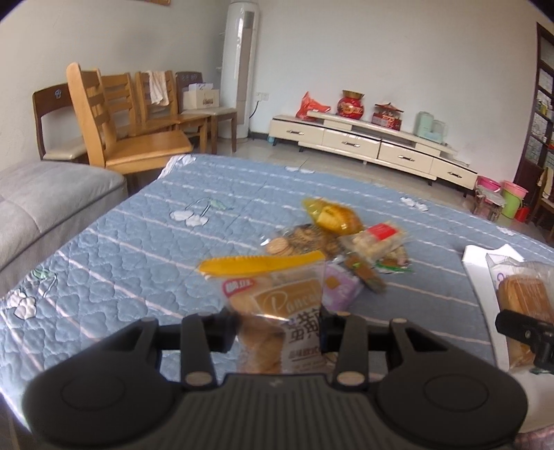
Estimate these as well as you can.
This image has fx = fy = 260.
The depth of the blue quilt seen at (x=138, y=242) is 297 millimeters.
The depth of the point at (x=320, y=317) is 110 millimeters.
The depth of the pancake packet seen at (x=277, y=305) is 112 millimeters.
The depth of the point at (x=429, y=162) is 2139 millimeters.
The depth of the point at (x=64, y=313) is 188 millimeters.
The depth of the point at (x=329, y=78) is 2221 millimeters.
